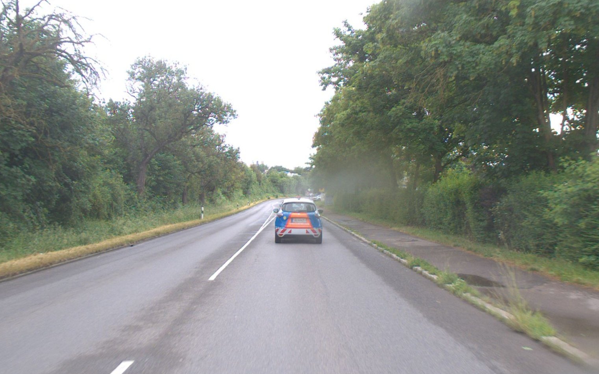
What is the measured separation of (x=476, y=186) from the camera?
21500 millimetres

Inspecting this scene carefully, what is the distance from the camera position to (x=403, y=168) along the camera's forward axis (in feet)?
143

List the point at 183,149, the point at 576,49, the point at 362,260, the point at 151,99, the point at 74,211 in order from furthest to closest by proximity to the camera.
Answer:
the point at 183,149 > the point at 151,99 > the point at 74,211 > the point at 576,49 > the point at 362,260

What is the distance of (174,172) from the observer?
49836 millimetres

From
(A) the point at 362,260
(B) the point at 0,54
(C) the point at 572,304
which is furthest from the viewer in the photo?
(B) the point at 0,54

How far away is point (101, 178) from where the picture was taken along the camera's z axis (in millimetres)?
34214

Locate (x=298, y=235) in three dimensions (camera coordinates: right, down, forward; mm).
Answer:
(-20, 1585, 21832)

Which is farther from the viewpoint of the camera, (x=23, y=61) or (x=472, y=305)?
(x=23, y=61)

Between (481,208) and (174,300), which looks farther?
(481,208)

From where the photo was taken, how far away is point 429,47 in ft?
52.6

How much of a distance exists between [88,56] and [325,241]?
1026cm

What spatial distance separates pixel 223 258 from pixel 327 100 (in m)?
47.5

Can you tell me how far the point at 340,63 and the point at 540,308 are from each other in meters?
40.1

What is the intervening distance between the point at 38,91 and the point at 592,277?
19.8 meters

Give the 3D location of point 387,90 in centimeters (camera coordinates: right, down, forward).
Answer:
(535, -556, 3857)

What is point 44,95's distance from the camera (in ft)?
77.6

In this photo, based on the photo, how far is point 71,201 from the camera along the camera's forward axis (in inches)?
1147

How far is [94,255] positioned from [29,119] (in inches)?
230

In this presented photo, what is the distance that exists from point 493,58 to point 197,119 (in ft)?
95.5

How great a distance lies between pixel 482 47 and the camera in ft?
52.0

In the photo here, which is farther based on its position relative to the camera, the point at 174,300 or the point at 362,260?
the point at 362,260

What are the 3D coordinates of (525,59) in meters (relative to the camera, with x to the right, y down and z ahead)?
(6.15, -3.33, 17.34)

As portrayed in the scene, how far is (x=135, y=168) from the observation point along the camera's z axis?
42473 millimetres
